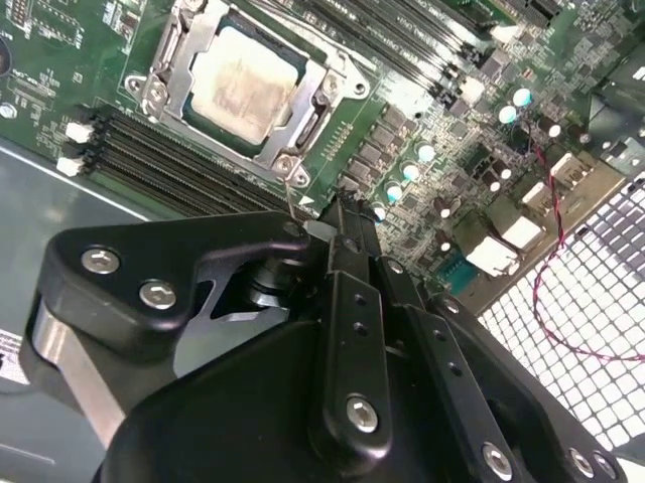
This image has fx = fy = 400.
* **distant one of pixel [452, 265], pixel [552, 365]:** pixel [452, 265]
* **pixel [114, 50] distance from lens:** 18.5 centimeters
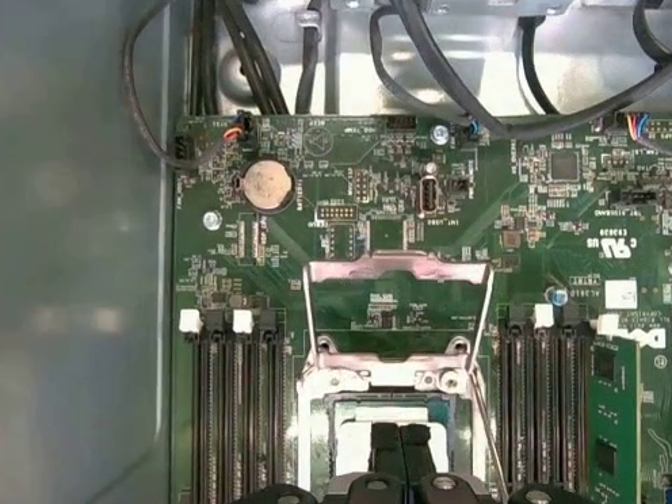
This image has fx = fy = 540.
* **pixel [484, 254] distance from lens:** 21.8 centimeters
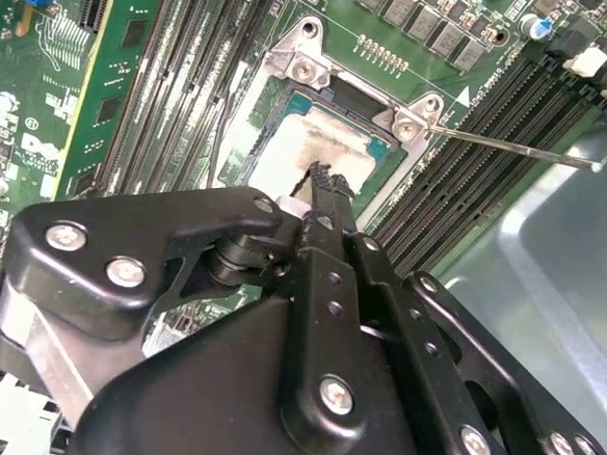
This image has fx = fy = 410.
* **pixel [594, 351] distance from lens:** 13.7 centimeters
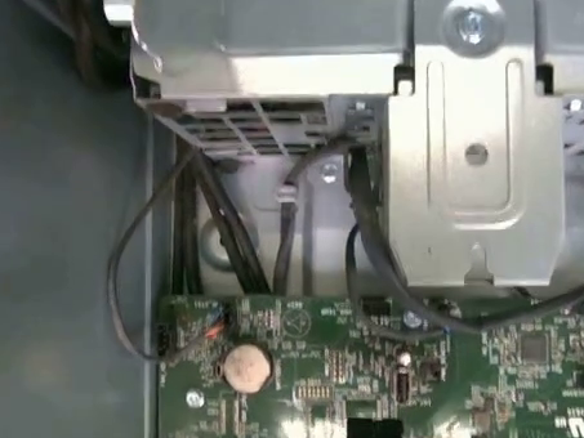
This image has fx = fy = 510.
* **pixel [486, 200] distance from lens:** 13.5 centimeters
